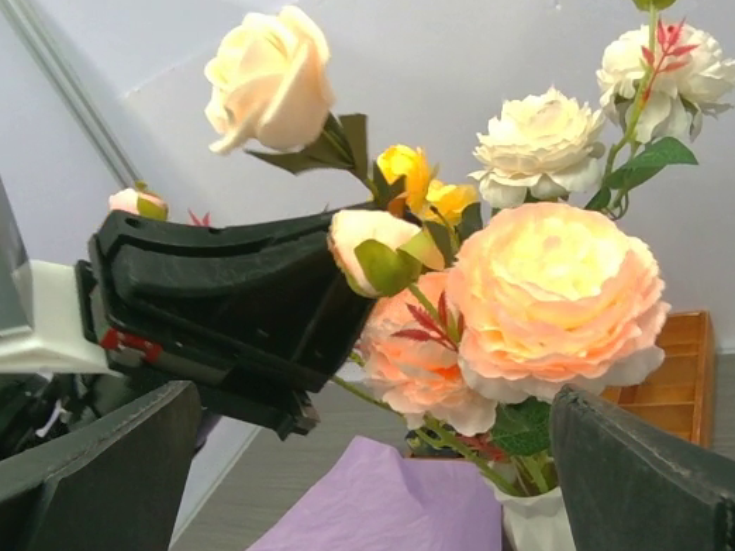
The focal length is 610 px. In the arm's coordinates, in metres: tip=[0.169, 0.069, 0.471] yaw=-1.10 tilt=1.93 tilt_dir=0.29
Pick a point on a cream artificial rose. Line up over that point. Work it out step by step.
Cream artificial rose: at (266, 68)
Spot straight below the gripper: below the picture
Error right in the picture ≈ 0.000 m
Error up in the picture ≈ 0.077 m
Picture right, in the arm's axes = (cos(yaw), sin(yaw)) = (cos(-1.10), sin(-1.10)) = (0.454, -0.891)
Picture up, in the arm's axes = (-sin(yaw), cos(yaw)) = (0.891, 0.454)
Move = error right × picture right + error up × picture up = 0.000 × (0.454, -0.891) + 0.077 × (0.891, 0.454) = (0.069, 0.035) m
Goal = tip + move = (0.169, 0.069) + (0.069, 0.035) = (0.238, 0.104) m
Length of the move = √(0.069² + 0.035²) = 0.077 m
Lined up before moving (within 0.02 m)? 0.077 ≥ 0.02, so no
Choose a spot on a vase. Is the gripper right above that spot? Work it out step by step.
Vase: at (535, 515)
Spot straight below the gripper: below the picture
Error right in the picture ≈ 0.006 m
Error up in the picture ≈ 0.177 m
Picture right, in the arm's axes = (cos(yaw), sin(yaw)) = (cos(-1.10), sin(-1.10)) = (0.454, -0.891)
Picture up, in the arm's axes = (-sin(yaw), cos(yaw)) = (0.891, 0.454)
Move = error right × picture right + error up × picture up = 0.006 × (0.454, -0.891) + 0.177 × (0.891, 0.454) = (0.160, 0.075) m
Goal = tip + move = (0.169, 0.069) + (0.160, 0.075) = (0.329, 0.144) m
Length of the move = √(0.160² + 0.075²) = 0.177 m
Lined up (within 0.02 m)? 0.177 ≥ 0.02, so no
